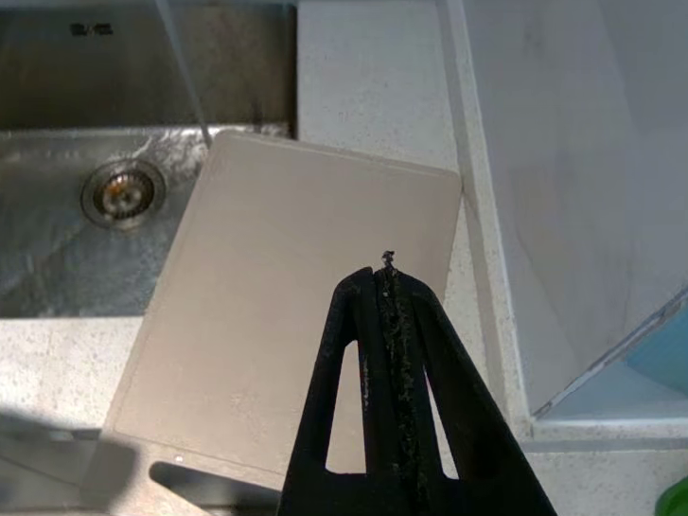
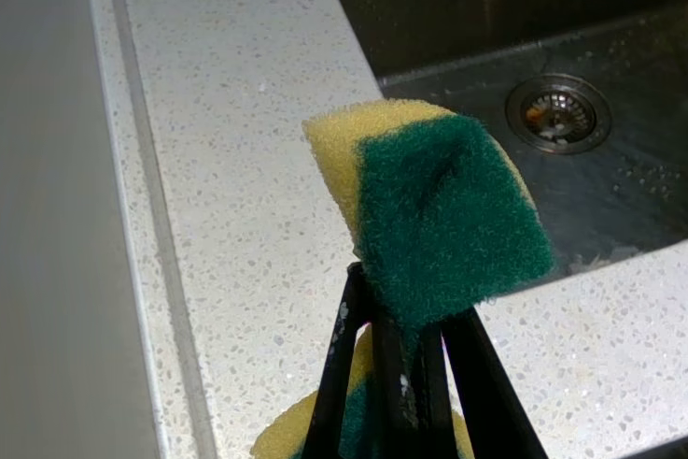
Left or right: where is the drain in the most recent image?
right
